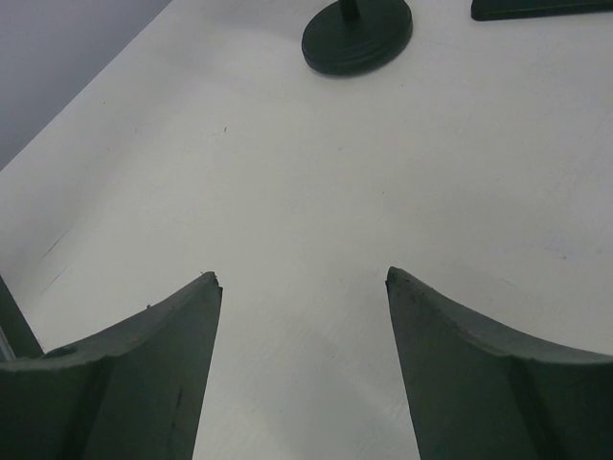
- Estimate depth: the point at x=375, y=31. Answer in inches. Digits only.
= 14.0
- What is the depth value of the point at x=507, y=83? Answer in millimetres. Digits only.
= 301
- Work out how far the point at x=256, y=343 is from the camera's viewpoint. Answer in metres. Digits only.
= 0.272
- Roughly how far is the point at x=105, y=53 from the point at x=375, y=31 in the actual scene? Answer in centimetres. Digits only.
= 48.0
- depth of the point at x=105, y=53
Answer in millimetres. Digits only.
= 607
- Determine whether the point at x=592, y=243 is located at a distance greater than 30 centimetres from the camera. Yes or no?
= no
